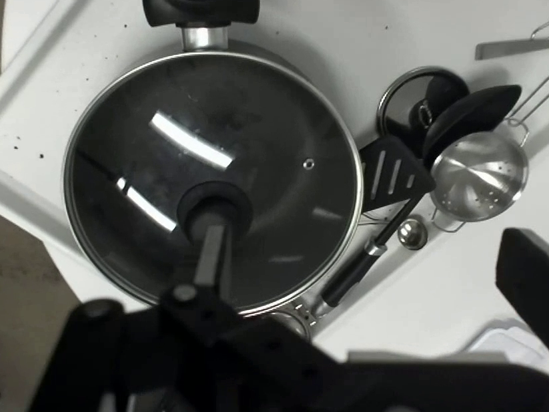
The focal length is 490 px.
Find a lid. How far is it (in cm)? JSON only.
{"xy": [211, 129], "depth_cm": 42.9}
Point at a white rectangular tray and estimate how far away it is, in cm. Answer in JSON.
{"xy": [377, 11], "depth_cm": 46.2}
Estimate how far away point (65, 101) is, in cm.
48.8
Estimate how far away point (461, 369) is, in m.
0.096
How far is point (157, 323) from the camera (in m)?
0.113
